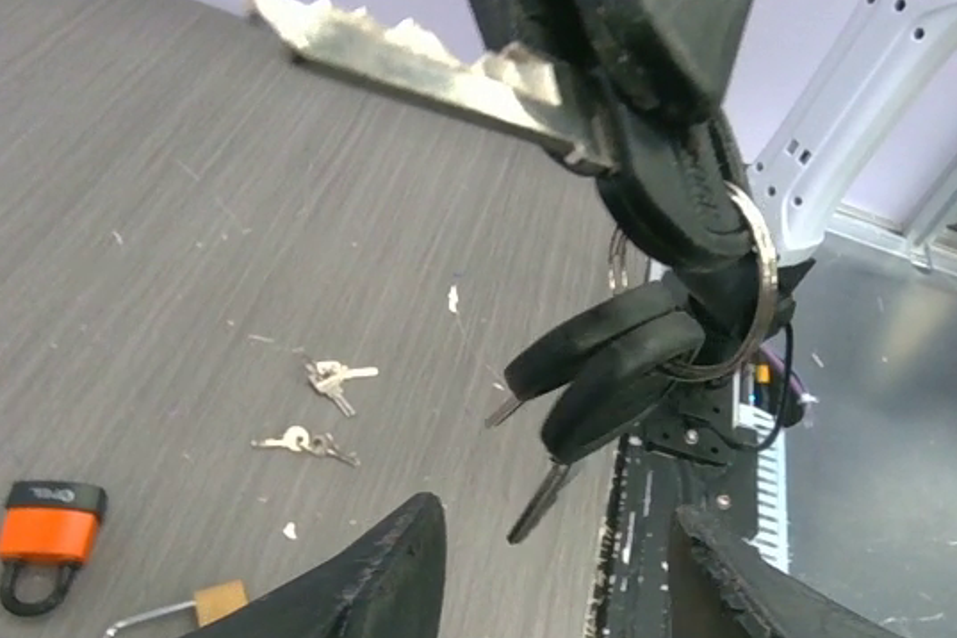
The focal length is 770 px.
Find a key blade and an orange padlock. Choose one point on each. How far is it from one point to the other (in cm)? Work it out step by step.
Key blade: at (503, 93), depth ~ 5.7 cm
Orange padlock: at (56, 508), depth ~ 41.3 cm
Offset in the image plane ~ 27.9 cm
Depth offset = 41.3 - 5.7 = 35.6 cm
Distance = sqrt(offset in the image plane**2 + depth offset**2) = sqrt(27.9**2 + 35.6**2) = 45.2 cm
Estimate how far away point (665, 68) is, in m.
0.062
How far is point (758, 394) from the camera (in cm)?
64.3
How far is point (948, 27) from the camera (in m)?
0.404
